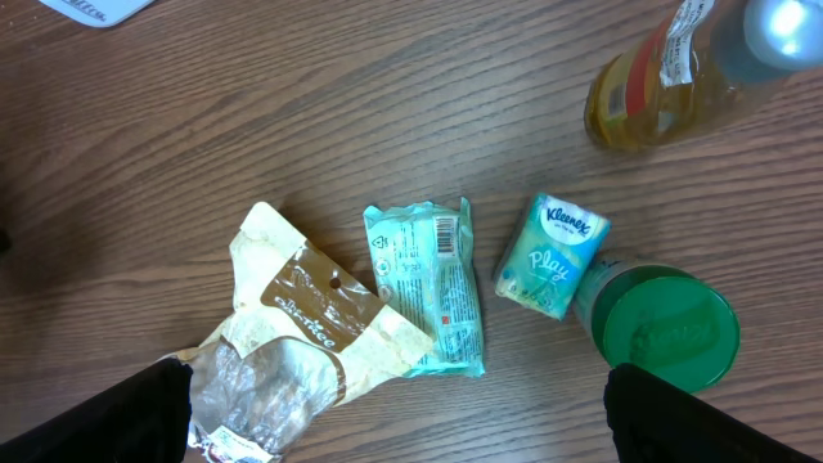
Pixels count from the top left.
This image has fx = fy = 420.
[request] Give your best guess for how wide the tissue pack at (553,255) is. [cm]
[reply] 5.0 centimeters
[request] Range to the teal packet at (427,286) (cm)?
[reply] 29.3 centimeters
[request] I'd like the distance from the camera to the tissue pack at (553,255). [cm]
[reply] 27.2 centimeters
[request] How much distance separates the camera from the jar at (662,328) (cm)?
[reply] 21.3 centimeters
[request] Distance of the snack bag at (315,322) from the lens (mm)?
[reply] 285 millimeters
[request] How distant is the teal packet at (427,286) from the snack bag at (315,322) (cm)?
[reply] 8.1 centimeters
